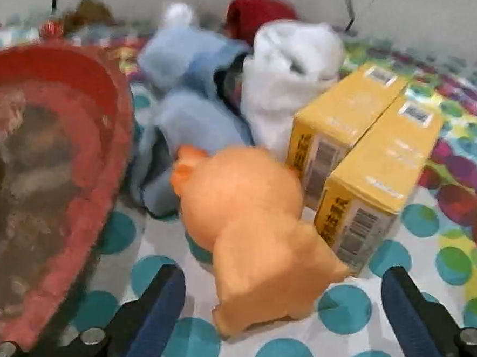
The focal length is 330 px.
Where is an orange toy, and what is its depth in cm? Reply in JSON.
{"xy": [240, 198], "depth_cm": 11.5}
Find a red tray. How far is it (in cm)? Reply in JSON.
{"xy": [16, 294], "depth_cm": 11.4}
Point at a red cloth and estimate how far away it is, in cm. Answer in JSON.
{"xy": [247, 12], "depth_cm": 26.3}
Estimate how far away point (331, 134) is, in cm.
14.1
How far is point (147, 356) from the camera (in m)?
0.075
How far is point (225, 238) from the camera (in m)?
0.108
